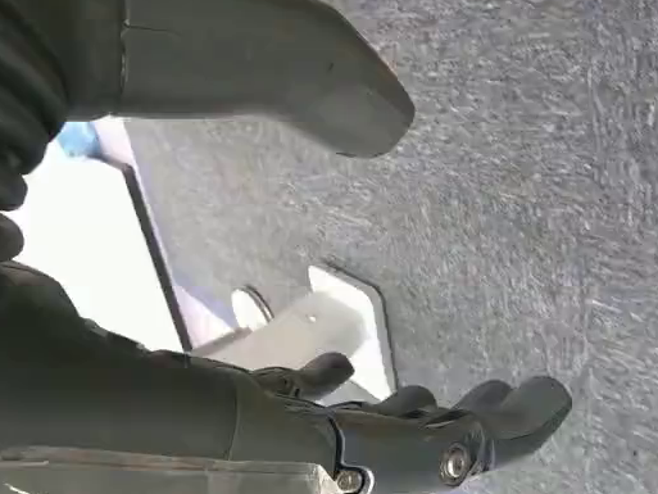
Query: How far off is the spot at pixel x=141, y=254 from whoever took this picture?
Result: It's roughly 208 centimetres from the lens.
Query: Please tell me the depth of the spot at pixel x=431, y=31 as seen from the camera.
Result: Around 69 centimetres.
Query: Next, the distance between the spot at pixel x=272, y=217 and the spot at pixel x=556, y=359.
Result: roughly 72 centimetres
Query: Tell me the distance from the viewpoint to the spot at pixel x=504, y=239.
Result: About 71 centimetres from the camera.
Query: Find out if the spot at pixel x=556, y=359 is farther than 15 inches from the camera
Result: yes
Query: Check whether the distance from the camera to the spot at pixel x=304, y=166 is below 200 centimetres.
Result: yes
